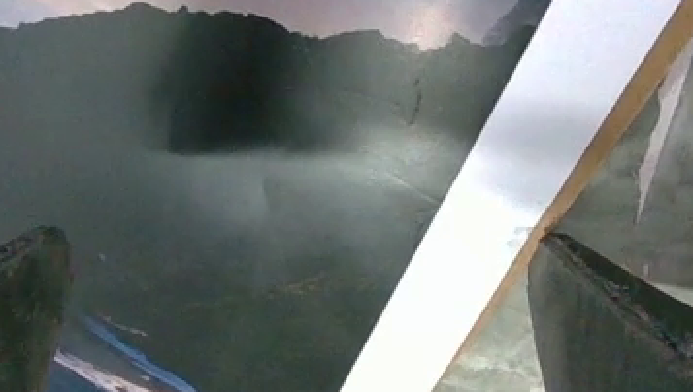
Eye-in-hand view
| the spot at (181, 245) distance from viewpoint (mm) | 183 |
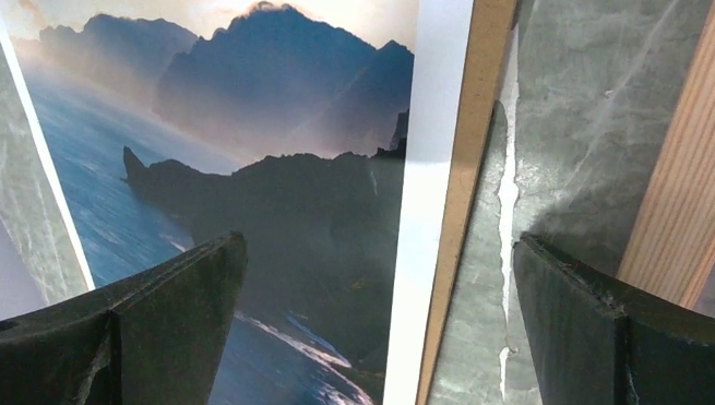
| the spot at (463, 317) distance from viewpoint (mm) | 180 |
